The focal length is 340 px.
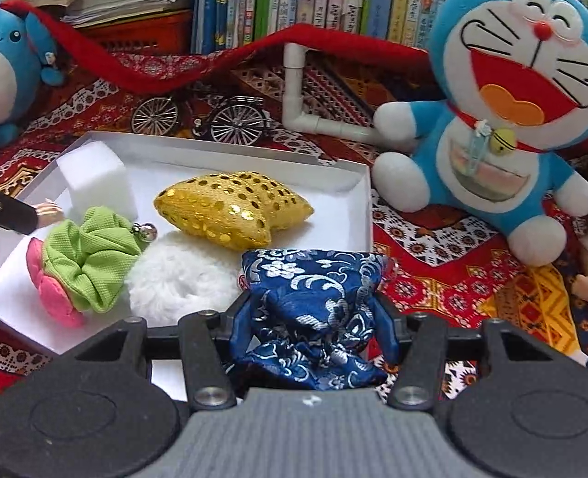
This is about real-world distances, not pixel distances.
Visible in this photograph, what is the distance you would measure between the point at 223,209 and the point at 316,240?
0.318ft

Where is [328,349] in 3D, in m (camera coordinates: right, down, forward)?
(0.012, 0.040, 0.118)

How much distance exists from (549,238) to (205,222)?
0.280 meters

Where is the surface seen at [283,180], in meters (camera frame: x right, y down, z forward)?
(-0.010, -0.054, 0.319)

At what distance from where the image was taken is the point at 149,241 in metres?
0.221

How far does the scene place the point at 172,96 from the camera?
0.392m

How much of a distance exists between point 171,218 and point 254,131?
20.8 centimetres

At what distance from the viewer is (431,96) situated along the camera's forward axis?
353 mm

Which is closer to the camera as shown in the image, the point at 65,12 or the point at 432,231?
the point at 432,231

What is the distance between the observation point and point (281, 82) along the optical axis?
413 millimetres

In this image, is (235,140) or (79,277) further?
(235,140)

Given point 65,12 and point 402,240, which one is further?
point 65,12

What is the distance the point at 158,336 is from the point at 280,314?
0.157 feet

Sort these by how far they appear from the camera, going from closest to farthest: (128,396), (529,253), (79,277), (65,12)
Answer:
(128,396)
(79,277)
(529,253)
(65,12)

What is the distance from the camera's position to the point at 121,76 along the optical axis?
1.201 feet

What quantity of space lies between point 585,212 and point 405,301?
7.73 inches

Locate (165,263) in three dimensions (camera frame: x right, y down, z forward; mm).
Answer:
(-77, 15, 195)

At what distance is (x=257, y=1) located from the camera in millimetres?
352

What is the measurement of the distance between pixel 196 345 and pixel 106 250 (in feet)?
0.488

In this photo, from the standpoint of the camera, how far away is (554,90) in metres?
0.181

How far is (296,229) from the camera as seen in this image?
0.278 m

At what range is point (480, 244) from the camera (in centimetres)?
28.6

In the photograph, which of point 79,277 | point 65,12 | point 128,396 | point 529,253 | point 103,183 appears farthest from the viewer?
point 65,12
